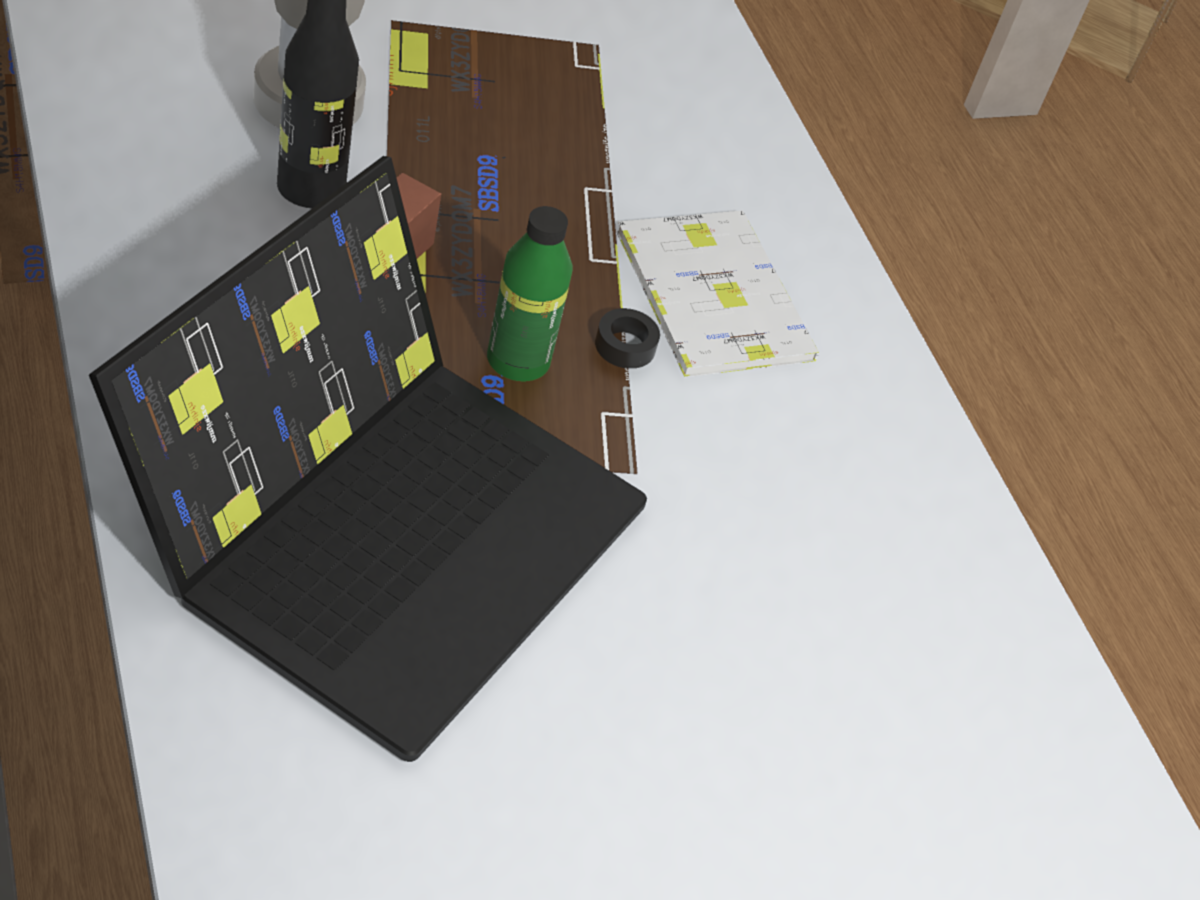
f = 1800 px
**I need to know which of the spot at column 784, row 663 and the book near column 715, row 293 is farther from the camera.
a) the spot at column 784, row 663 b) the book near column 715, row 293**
b

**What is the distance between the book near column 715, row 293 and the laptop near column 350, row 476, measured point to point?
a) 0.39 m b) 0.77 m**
a

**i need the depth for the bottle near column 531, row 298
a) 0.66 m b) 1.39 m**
b

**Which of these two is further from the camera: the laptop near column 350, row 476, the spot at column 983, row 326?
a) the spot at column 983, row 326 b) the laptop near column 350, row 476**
a

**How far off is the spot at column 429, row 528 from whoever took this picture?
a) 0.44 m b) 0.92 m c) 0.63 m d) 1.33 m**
d

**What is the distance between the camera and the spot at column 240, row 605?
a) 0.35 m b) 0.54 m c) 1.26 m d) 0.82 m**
c

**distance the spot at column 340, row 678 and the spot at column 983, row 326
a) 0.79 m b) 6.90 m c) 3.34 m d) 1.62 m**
d

